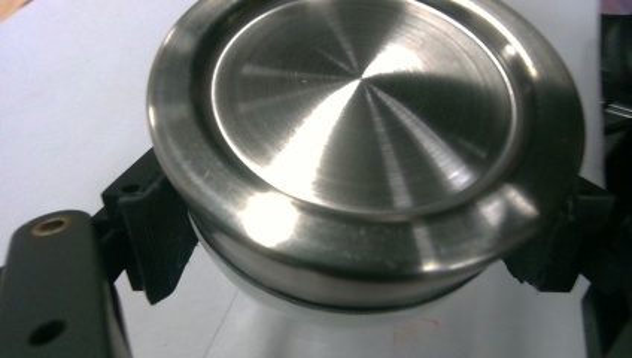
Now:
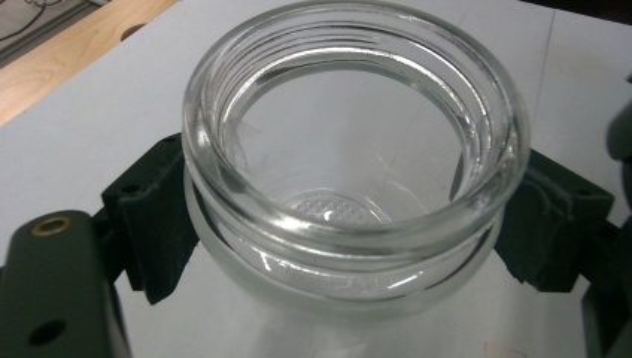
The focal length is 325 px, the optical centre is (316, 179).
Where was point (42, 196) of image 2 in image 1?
out of view
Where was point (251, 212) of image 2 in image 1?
moved
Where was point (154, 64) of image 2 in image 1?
[52, 40]
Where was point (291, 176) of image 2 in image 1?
hidden
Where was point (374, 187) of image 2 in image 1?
hidden
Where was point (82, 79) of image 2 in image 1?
out of view
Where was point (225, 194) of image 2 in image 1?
moved
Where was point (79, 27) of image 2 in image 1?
out of view
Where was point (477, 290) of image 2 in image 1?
hidden
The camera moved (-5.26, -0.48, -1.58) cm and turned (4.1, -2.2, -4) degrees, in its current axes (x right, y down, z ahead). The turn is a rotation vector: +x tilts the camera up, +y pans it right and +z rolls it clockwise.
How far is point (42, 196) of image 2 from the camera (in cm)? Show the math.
In image 1: out of view, so can't triangulate
Depth ≈ 22.9 cm
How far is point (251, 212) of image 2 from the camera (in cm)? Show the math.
In image 1: it moved, so can't triangulate
Depth ≈ 6.6 cm
